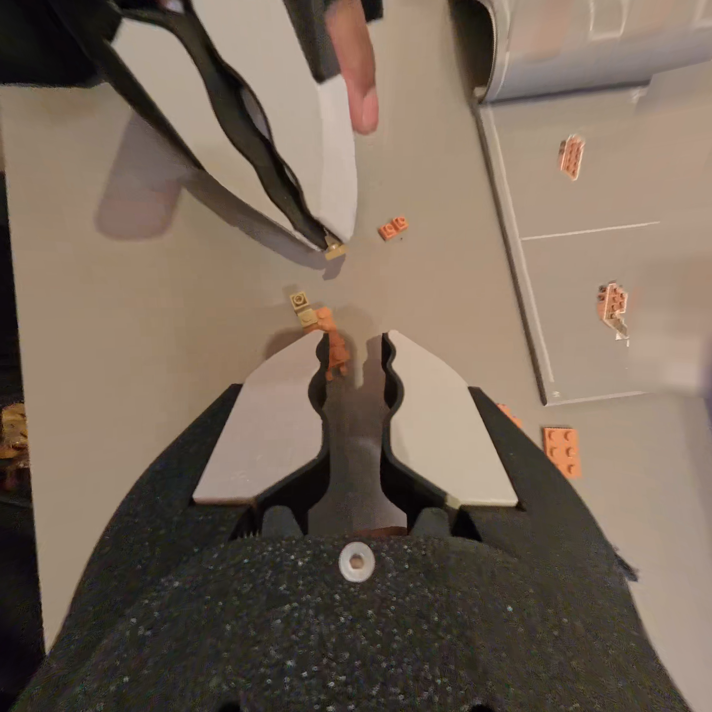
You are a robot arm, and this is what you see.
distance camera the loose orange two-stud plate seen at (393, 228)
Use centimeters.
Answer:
Approximately 17.2cm
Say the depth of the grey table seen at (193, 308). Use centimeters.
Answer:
Approximately 16.9cm
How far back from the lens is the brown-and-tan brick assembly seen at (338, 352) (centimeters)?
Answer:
Approximately 15.7cm
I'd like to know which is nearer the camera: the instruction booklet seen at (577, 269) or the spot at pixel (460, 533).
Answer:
The spot at pixel (460, 533)
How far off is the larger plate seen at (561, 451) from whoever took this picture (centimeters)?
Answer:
Approximately 15.0cm
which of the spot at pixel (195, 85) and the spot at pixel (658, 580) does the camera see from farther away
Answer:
The spot at pixel (658, 580)
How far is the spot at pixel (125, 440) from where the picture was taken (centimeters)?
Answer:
Approximately 15.7cm
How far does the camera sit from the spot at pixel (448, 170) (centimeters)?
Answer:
Approximately 18.2cm
